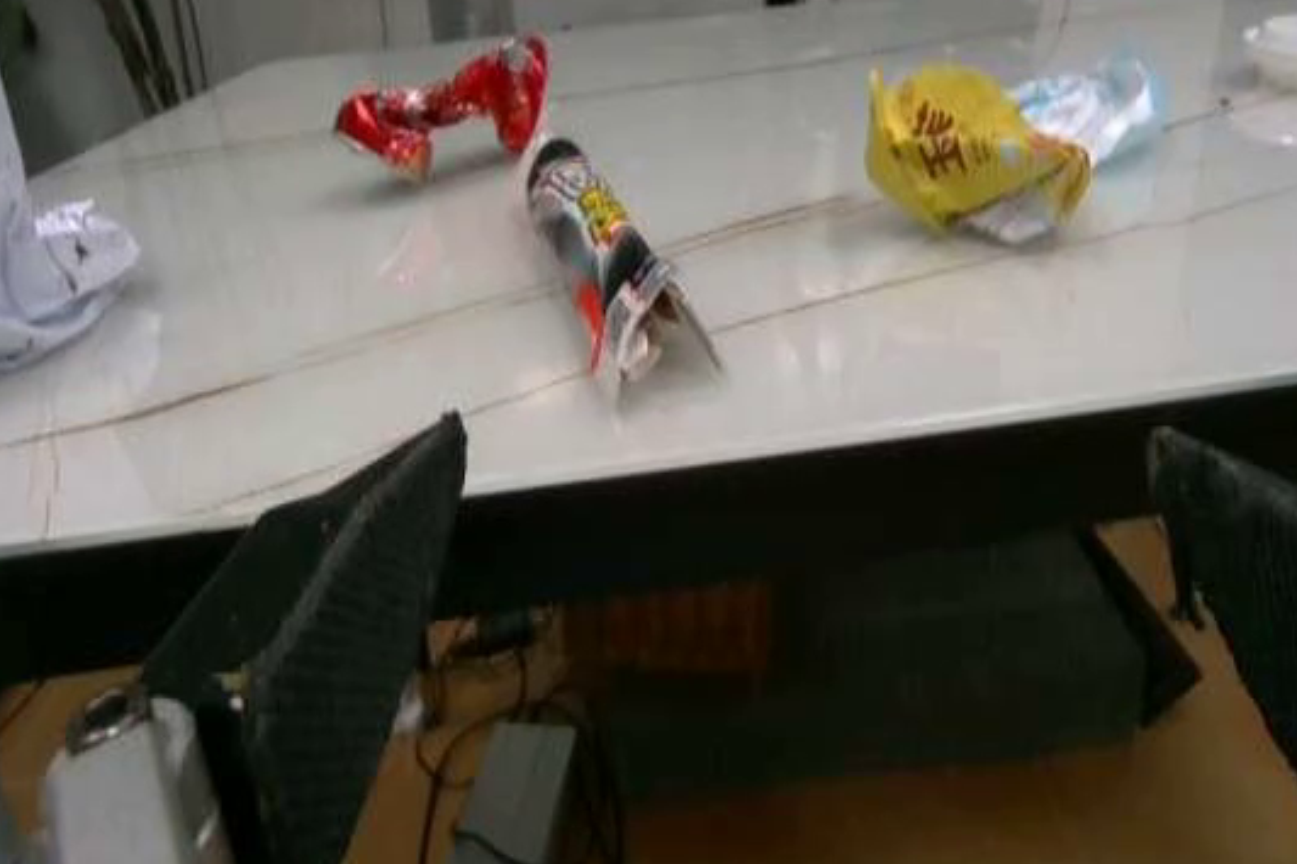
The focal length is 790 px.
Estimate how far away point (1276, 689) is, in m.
0.10
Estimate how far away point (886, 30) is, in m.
0.75
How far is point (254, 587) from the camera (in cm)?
8.0
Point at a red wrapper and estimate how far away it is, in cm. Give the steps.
Pixel: (390, 122)
Edges: (363, 149), (546, 84)
Size in pixels = √((546 - 363)² + (149 - 84)²) = 194 px
Actual size ≈ 10.9 cm
Depth = focal length × actual size / size in pixels = 790 × 10.9 / 194 = 44.4 cm
